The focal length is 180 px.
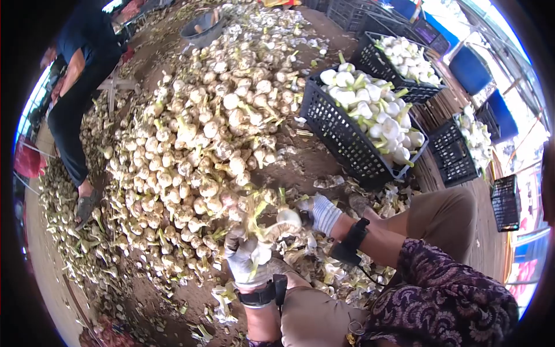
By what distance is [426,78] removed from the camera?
0.515 metres

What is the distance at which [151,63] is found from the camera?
0.805 meters

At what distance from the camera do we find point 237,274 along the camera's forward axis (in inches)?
11.35

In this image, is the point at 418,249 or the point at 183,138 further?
the point at 183,138

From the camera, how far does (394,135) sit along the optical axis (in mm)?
435

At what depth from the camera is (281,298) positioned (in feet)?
1.072

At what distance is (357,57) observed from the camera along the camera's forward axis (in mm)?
646

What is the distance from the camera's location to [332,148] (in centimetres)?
69.4

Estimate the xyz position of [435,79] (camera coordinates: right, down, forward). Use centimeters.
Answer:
(78.0, -52.8, 55.0)

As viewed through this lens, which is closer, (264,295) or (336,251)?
(264,295)

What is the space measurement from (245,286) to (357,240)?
0.243 metres

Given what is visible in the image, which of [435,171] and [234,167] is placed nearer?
[234,167]

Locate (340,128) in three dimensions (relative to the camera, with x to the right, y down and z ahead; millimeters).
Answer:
(191, -182, 577)

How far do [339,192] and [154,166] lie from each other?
0.699m

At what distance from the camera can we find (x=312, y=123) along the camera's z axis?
0.704m

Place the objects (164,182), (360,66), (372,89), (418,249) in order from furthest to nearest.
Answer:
1. (360,66)
2. (164,182)
3. (372,89)
4. (418,249)

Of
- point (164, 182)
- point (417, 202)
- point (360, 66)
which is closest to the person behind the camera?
point (417, 202)

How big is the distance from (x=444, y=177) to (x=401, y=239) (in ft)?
2.244

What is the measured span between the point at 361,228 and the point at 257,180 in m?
0.434

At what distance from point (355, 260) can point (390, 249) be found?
0.079 meters

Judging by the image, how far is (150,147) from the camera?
495 millimetres

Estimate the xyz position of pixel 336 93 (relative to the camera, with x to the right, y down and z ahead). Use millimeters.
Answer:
(160, -276, 492)

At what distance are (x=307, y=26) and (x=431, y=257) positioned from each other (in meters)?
1.569
